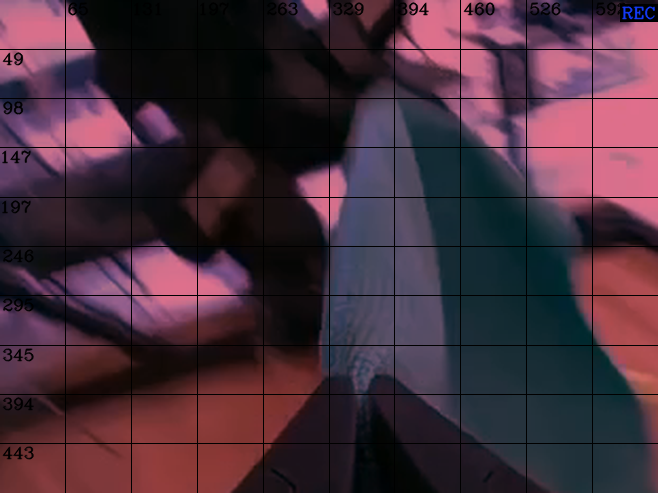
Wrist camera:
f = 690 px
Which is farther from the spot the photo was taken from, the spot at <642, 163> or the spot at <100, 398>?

spot at <642, 163>

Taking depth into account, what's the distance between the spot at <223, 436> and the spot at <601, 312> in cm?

37.6

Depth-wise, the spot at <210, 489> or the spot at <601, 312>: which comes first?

spot at <210, 489>

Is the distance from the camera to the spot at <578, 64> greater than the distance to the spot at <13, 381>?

Yes

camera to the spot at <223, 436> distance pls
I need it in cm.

61.7

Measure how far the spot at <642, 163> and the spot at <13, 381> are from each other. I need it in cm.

301.8

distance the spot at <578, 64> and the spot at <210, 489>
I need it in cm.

330.8

